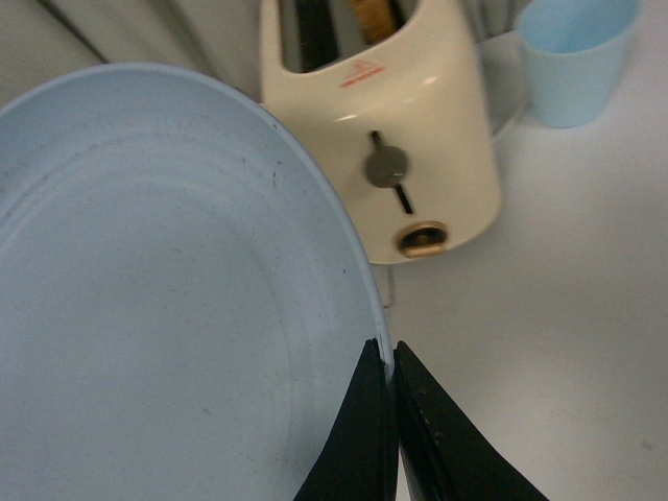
Pixel (650, 286) sits 0.26 m from the camera.
Of the two, pixel (134, 479) and pixel (19, 306), the one nearest the camera is pixel (134, 479).
The distance from the camera to pixel (55, 334) comes out to 0.16 m.
As far as I can tell, pixel (351, 445) is 0.07 m from the camera.
The distance between the lens and pixel (117, 114) is 0.15 m.
Pixel (430, 154) sits 0.24 m from the camera.
